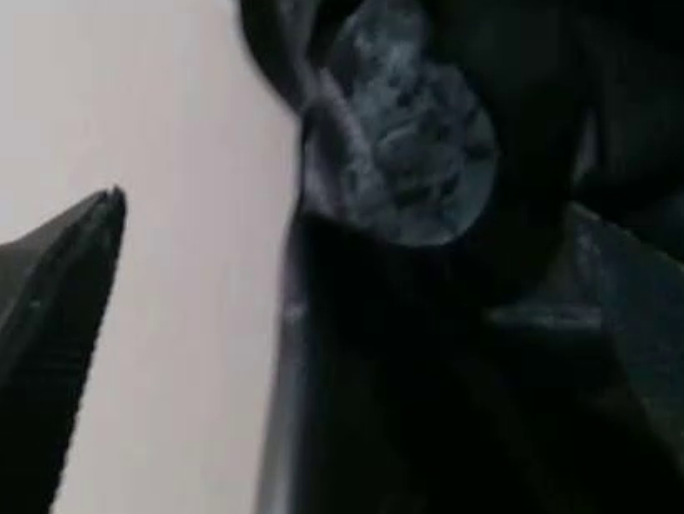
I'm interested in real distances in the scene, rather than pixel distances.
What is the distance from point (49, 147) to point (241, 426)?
14.3cm

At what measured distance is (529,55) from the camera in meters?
0.107

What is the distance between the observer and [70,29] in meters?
0.229

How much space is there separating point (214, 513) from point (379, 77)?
20.8 cm

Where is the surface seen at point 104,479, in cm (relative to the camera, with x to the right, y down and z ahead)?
(-14.1, 9.9, 31.0)

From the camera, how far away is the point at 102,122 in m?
0.235

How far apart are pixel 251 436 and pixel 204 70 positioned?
4.78 inches

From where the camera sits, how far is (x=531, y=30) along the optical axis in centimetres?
10.6

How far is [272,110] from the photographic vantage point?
192mm

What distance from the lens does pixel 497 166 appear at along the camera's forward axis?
4.55 inches

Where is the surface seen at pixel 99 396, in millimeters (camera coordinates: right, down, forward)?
(-136, 59, 290)

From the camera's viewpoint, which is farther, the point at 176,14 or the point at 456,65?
the point at 176,14

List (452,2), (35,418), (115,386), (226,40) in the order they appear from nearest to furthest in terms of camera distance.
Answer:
(35,418), (452,2), (226,40), (115,386)

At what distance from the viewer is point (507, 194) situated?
117 mm

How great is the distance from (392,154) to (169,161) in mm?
134

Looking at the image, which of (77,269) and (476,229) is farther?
(476,229)

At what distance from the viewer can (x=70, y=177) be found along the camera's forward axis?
0.837 feet

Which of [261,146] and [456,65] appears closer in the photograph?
[456,65]

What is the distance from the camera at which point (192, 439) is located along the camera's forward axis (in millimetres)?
263

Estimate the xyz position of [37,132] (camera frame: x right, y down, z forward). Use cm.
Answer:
(-15.7, -4.8, 25.8)

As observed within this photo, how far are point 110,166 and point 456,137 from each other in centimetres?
18.2

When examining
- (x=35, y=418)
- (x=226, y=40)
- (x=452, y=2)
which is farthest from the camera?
(x=226, y=40)
